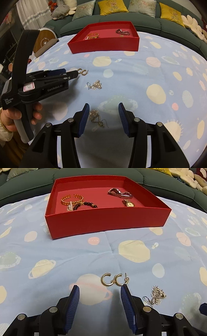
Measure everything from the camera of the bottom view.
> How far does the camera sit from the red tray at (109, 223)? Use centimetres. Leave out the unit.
19.0
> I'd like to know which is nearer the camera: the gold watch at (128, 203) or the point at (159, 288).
point at (159, 288)
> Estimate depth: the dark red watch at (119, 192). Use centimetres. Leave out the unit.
30.1
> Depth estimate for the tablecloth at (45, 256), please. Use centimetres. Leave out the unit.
16.0
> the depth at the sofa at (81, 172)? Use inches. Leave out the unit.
26.6
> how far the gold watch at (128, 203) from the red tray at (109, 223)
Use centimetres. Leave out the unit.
11.6
